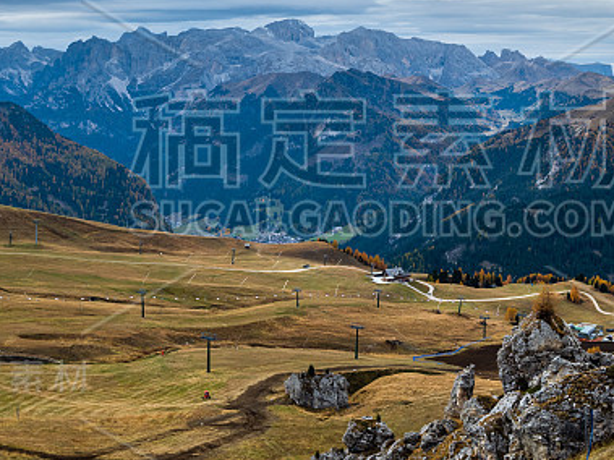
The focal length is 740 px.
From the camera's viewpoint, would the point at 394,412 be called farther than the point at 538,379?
Yes

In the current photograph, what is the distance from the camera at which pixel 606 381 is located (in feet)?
125

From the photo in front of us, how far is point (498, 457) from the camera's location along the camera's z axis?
3956 centimetres

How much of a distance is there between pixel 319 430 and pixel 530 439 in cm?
4113

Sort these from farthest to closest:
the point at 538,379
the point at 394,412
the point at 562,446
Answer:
the point at 394,412, the point at 538,379, the point at 562,446

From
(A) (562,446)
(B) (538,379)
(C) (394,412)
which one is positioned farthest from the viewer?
(C) (394,412)

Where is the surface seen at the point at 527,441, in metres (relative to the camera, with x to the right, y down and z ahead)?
(11.15, 10.56, 37.21)

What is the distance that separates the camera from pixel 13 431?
6893 centimetres

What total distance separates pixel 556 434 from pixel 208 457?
3795cm

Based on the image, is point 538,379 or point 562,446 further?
point 538,379

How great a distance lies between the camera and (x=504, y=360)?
2175 inches

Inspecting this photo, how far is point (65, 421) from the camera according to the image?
76.3m

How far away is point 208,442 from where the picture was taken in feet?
230

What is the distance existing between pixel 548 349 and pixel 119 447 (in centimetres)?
3831

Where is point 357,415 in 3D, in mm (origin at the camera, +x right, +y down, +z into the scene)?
(5543, 19326, 79315)

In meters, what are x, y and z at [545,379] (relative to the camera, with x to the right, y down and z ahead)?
(13.42, 8.35, 41.11)

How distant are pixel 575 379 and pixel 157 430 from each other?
47904 mm

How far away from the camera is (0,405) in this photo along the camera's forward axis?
84030 mm

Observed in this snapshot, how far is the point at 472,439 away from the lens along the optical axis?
43084 mm

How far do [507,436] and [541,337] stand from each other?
52.1ft

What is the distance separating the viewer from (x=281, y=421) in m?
78.5

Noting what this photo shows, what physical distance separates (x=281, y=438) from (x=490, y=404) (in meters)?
28.7
